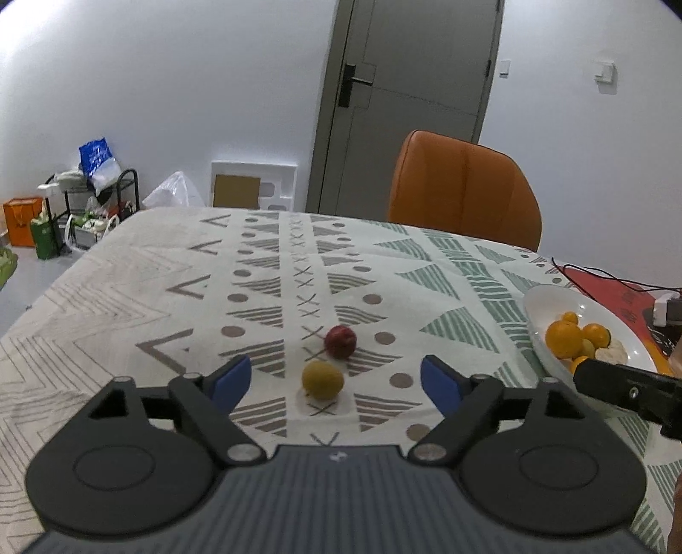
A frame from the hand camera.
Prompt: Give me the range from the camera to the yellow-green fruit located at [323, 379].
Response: Somewhere near 0.198 m.

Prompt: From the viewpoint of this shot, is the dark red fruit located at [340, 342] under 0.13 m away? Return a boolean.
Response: False

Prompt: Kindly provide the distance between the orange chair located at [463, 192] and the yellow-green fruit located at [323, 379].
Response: Close to 0.708 m.

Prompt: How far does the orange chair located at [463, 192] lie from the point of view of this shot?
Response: Roughly 0.749 m.

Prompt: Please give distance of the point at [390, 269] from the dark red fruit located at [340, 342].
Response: Roughly 0.155 m in a straight line.

